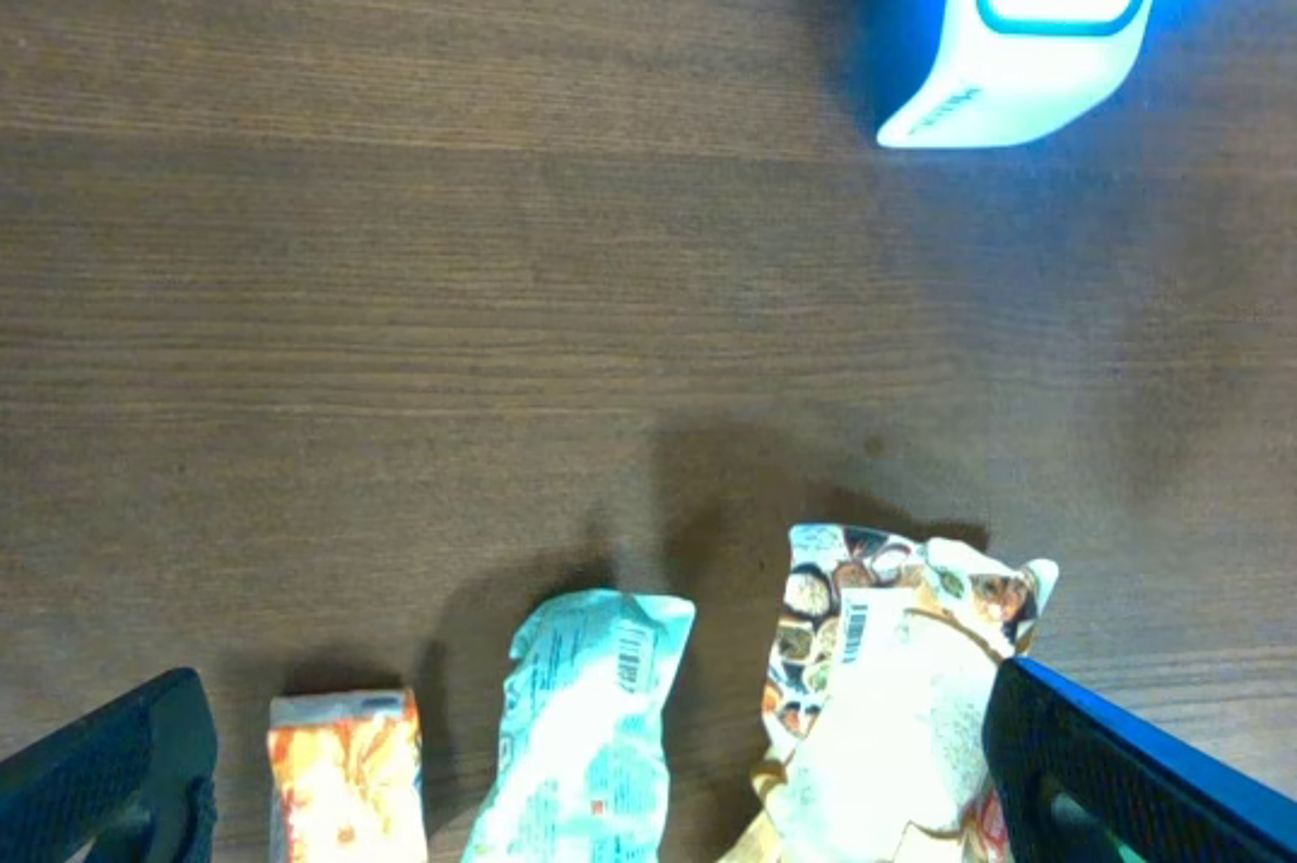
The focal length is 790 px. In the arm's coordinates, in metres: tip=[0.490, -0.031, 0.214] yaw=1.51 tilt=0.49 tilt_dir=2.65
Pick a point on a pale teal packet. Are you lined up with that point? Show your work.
Pale teal packet: at (579, 794)
Going straight down, the gripper lands at: (479, 507)
Gap right in the image ≈ 0.034 m
Gap up in the image ≈ -0.102 m
Image right, in the arm's axes = (cos(yaw), sin(yaw)) = (cos(1.51), sin(1.51)) = (0.061, 0.998)
Image up, in the arm's axes = (-sin(yaw), cos(yaw)) = (-0.998, 0.061)
Move = gap right × image right + gap up × image up = 0.034 × (0.061, 0.998) + (-0.102) × (-0.998, 0.061) = (0.104, 0.028) m
Goal = tip + move = (0.490, -0.031) + (0.104, 0.028) = (0.594, -0.003) m
Distance to move = √(0.104² + 0.028²) = 0.108 m
Lined up (within 0.02 m)? 0.108 ≥ 0.02, so no
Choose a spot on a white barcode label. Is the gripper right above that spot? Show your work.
White barcode label: at (637, 637)
Going straight down, the gripper lands at: (479, 507)
Gap right in the image ≈ 0.056 m
Gap up in the image ≈ -0.045 m
Image right, in the arm's axes = (cos(yaw), sin(yaw)) = (cos(1.51), sin(1.51)) = (0.061, 0.998)
Image up, in the arm's axes = (-sin(yaw), cos(yaw)) = (-0.998, 0.061)
Move = gap right × image right + gap up × image up = 0.056 × (0.061, 0.998) + (-0.045) × (-0.998, 0.061) = (0.048, 0.053) m
Goal = tip + move = (0.490, -0.031) + (0.048, 0.053) = (0.538, 0.022) m
Distance to move = √(0.048² + 0.053²) = 0.072 m
Lined up (within 0.02 m)? 0.072 ≥ 0.02, so no
